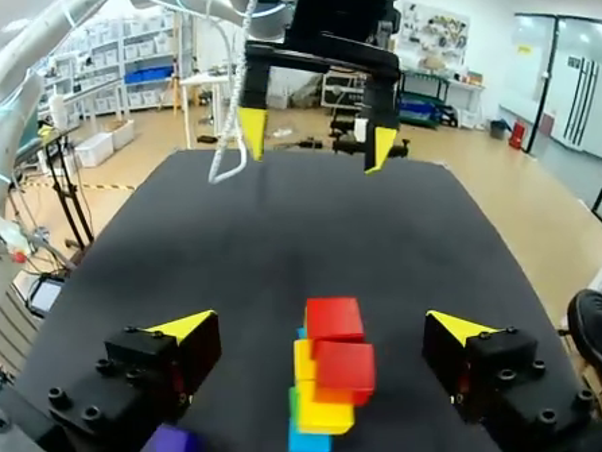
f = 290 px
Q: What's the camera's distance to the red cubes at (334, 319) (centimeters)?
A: 16.1 cm
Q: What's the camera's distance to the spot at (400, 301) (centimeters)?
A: 31.4 cm
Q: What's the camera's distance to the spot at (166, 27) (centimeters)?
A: 311.9 cm
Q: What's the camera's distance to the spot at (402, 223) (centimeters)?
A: 43.7 cm
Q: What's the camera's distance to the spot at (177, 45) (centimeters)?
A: 329.3 cm
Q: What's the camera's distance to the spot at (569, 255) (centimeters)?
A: 143.8 cm
